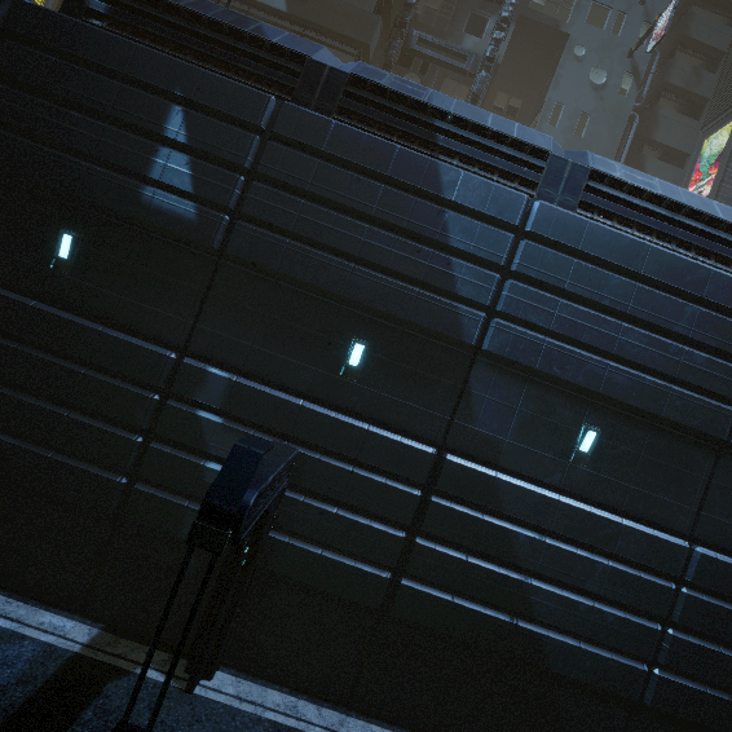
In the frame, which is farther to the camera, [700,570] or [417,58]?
[417,58]

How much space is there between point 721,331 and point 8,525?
16041mm

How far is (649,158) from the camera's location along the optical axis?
2352 centimetres

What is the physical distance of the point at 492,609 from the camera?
8821mm

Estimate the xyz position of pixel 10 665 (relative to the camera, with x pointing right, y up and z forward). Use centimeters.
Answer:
(-618, -523, 738)

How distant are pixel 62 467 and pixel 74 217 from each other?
534 cm

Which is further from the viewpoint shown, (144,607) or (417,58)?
(417,58)

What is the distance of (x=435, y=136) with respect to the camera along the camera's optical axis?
9.56 meters

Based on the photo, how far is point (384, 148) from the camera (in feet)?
29.8

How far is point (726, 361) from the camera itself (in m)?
9.03

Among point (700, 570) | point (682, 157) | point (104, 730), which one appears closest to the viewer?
point (104, 730)

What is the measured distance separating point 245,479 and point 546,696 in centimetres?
916

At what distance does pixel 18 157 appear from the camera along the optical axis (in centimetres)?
907

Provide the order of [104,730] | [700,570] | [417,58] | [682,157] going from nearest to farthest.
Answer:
[104,730] < [700,570] < [417,58] < [682,157]

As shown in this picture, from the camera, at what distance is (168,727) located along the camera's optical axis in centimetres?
721

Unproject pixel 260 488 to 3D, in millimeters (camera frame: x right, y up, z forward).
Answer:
(-1415, -1657, 5627)

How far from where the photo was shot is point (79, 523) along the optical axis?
901 cm

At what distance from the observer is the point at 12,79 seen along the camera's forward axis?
9163 millimetres

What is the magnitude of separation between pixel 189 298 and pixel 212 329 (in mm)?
846

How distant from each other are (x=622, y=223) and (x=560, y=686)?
35.1 ft

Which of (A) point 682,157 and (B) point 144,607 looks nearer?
(B) point 144,607

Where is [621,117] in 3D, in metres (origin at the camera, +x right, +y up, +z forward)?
(13.83, 13.43, 22.06)

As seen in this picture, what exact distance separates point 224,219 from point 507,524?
9.00m
